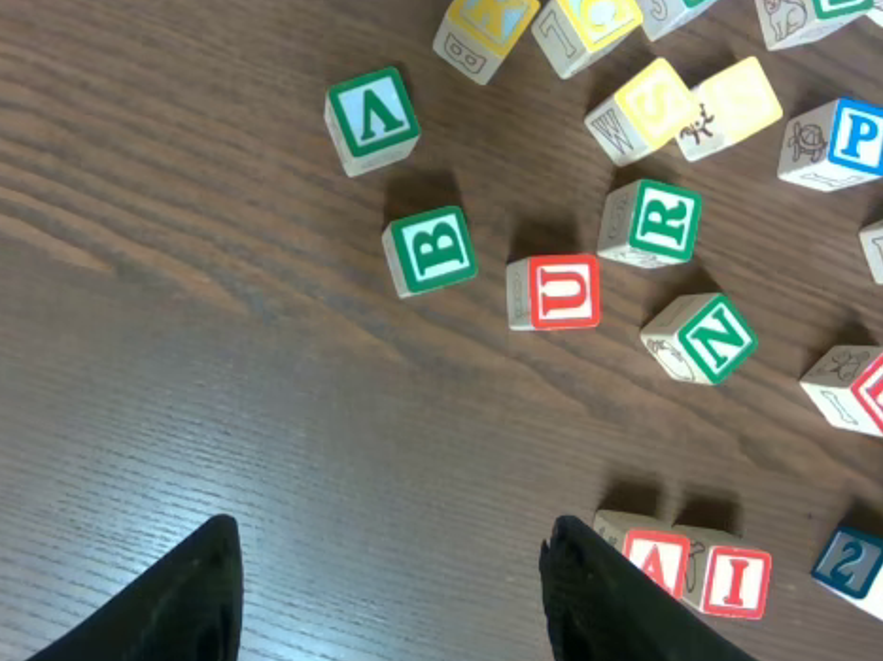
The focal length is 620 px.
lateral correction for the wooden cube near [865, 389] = right
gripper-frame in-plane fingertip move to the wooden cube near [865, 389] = right by 21cm, down by 7cm
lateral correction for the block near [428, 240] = right
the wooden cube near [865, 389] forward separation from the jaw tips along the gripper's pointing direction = 16cm
